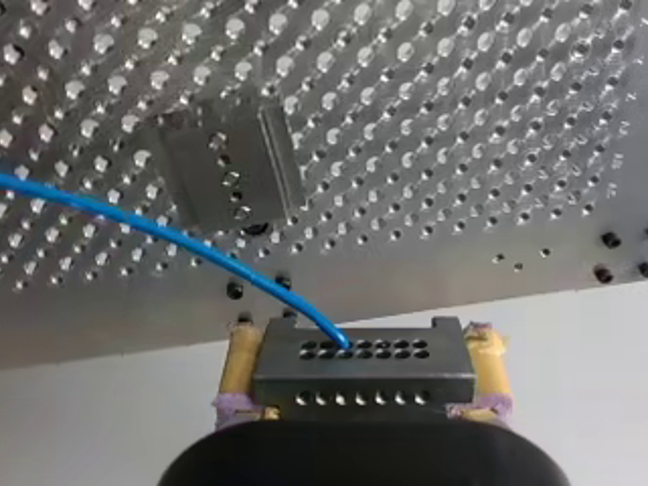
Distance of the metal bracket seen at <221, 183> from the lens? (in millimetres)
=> Estimated at 208 millimetres.
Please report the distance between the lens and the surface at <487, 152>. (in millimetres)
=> Looks like 345 millimetres.
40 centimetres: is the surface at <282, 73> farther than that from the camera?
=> Nope.
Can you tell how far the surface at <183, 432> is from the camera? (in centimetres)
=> I'd estimate 47.1 centimetres.
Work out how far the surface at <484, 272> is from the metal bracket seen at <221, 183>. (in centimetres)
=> Approximately 23.2 centimetres.
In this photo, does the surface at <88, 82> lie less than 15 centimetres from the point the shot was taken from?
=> Nope.
